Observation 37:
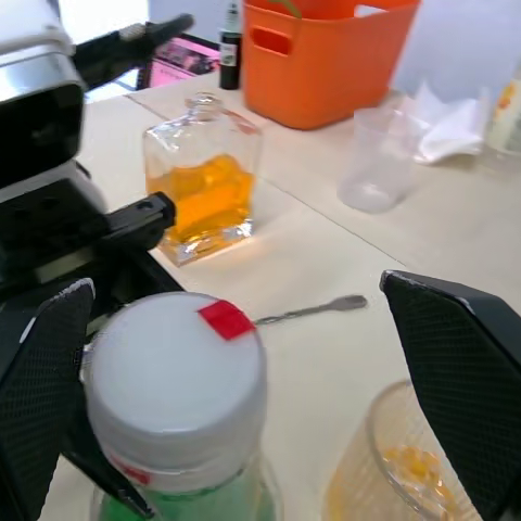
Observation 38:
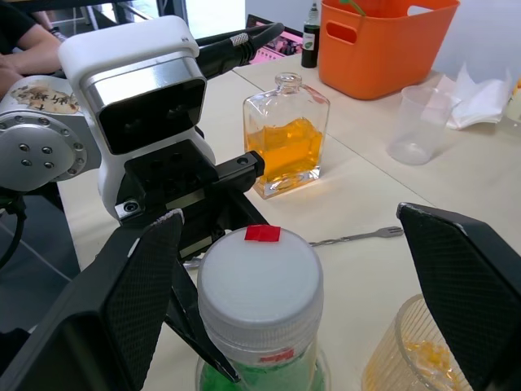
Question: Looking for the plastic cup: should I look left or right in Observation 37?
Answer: right

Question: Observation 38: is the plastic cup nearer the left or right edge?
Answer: right

